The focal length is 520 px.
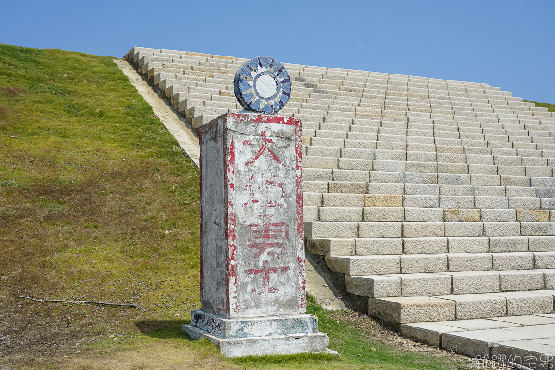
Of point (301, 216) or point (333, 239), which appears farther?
point (333, 239)

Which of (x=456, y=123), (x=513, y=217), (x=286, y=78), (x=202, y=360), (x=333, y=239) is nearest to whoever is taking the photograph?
(x=202, y=360)

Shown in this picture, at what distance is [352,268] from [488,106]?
33.3 feet

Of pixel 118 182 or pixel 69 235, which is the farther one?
pixel 118 182

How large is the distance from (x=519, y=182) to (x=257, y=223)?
269 inches

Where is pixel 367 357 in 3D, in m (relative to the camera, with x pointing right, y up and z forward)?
(0.82, -1.58, 4.70)

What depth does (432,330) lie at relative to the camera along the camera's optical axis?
502 cm

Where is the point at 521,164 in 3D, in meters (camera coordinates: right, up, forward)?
(4.90, 0.40, 10.34)

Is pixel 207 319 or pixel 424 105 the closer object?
pixel 207 319

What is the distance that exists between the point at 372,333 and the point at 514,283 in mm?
2172

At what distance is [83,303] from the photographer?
579 cm

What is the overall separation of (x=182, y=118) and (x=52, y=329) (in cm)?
670

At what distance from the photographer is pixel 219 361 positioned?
4059mm

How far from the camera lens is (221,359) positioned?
13.4 feet

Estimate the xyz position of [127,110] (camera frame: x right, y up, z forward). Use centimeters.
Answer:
(-344, 171, 1182)

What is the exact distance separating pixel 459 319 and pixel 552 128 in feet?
31.5

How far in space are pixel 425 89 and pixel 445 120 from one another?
2937 millimetres

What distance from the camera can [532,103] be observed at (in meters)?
16.2

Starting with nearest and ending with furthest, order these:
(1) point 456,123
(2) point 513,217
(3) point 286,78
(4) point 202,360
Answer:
1. (4) point 202,360
2. (3) point 286,78
3. (2) point 513,217
4. (1) point 456,123

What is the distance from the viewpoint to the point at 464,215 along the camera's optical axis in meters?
7.91

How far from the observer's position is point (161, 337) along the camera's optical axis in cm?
498

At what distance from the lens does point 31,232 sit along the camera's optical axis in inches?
275

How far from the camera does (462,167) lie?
31.2 feet
